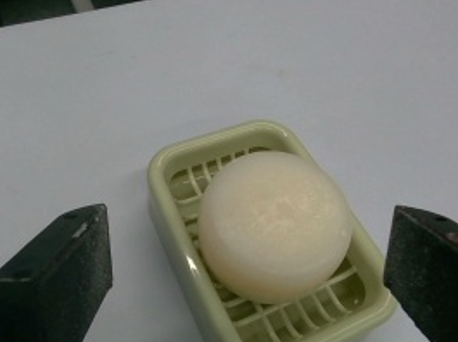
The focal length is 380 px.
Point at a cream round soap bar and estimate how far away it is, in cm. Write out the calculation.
Position in the image: (275, 221)
Opposite edges: (223, 168), (321, 284)
Span in the image = √((321 − 223)² + (284 − 168)²) = 152 px
Actual span ≈ 6.4 cm
Depth = focal length × actual span / span in the image = 380 × 6.4 / 152 = 16.0 cm
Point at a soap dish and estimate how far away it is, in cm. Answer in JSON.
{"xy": [267, 339], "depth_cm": 15.9}
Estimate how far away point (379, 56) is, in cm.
30.3
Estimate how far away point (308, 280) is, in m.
0.150
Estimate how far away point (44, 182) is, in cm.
21.5
